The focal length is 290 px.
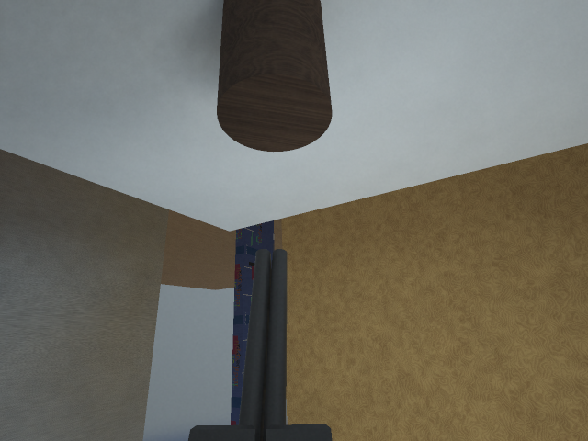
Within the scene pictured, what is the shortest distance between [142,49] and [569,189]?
0.633 meters

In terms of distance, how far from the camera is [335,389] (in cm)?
58.6

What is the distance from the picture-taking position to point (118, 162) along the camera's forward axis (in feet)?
1.058

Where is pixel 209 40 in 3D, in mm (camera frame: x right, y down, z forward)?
(-55, -117, 192)

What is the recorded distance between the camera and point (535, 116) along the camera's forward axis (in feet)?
0.908

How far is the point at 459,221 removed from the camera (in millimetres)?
557

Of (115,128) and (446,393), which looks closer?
(115,128)

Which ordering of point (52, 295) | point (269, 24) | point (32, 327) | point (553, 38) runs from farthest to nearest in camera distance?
point (52, 295) → point (32, 327) → point (553, 38) → point (269, 24)

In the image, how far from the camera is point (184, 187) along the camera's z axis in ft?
1.268

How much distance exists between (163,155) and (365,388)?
53.8 cm

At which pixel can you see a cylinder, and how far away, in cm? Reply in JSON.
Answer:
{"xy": [273, 73], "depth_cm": 12.5}

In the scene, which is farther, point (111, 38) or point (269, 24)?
point (111, 38)

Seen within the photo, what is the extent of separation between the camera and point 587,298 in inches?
17.35

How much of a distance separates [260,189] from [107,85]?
211mm

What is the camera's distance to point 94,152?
30.4cm

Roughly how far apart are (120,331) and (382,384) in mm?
501

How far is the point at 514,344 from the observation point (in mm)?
469

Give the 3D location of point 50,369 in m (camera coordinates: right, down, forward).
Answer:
(-0.375, 0.229, 0.450)
